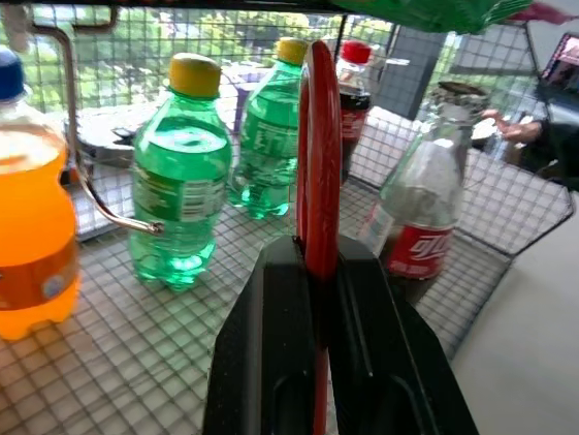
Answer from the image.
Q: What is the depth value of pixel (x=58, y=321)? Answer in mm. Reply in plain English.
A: Close to 247 mm.
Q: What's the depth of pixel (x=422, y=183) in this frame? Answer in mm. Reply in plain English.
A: That's 228 mm.
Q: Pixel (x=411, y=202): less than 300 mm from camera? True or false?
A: true
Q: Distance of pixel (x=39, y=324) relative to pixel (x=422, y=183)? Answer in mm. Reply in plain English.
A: Close to 244 mm.
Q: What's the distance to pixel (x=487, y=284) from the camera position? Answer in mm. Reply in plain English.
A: It's about 376 mm away.
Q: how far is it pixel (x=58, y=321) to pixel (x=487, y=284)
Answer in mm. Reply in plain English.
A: The distance is about 352 mm.
